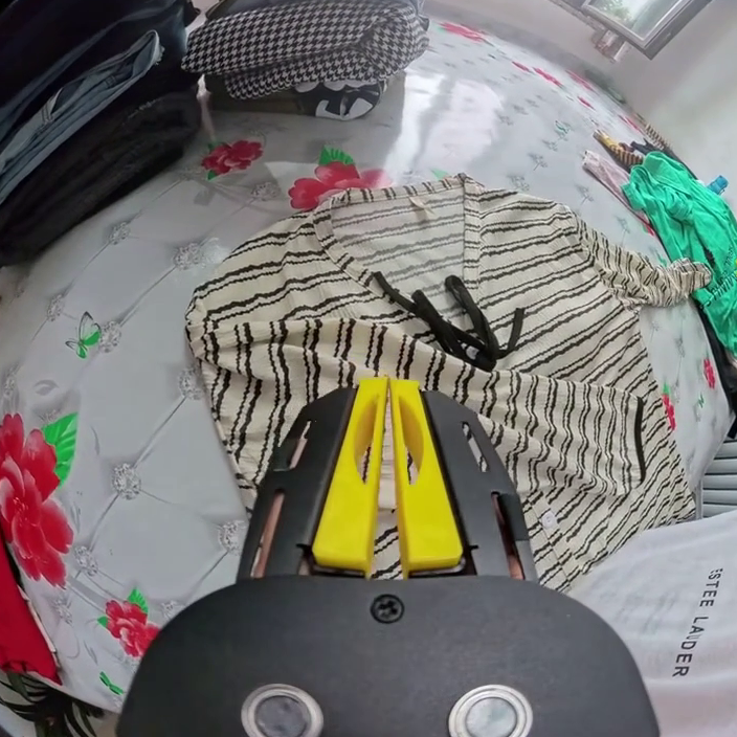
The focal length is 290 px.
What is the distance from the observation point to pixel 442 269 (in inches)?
12.90

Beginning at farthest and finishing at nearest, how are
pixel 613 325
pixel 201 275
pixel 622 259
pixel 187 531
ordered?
pixel 622 259, pixel 613 325, pixel 201 275, pixel 187 531

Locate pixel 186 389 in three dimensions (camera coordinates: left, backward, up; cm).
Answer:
(17.5, -25.5, -1.9)

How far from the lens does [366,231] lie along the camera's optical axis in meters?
0.326

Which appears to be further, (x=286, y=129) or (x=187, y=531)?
(x=286, y=129)

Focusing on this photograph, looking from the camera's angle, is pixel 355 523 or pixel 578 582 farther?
pixel 578 582

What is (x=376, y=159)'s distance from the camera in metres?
0.364

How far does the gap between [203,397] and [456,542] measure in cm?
26.4

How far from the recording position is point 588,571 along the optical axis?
248 mm

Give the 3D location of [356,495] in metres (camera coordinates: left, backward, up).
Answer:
(0.004, -0.073, -0.033)

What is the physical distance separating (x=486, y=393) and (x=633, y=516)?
32.5cm

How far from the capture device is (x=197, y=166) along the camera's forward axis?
32.1 cm

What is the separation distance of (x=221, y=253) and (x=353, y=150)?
0.797 feet

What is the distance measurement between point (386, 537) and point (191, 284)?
322 millimetres

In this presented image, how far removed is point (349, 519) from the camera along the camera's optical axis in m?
0.068

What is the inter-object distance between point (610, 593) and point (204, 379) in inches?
23.01

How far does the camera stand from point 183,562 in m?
0.215

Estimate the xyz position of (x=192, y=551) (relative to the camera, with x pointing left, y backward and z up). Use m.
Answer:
(0.172, -0.220, -0.168)

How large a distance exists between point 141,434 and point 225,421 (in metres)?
0.097

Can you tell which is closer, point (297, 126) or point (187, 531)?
point (187, 531)

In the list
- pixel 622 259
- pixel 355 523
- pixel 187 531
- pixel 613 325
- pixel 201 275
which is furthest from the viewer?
pixel 622 259

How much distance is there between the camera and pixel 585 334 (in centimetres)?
32.6

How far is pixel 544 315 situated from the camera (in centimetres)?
32.6
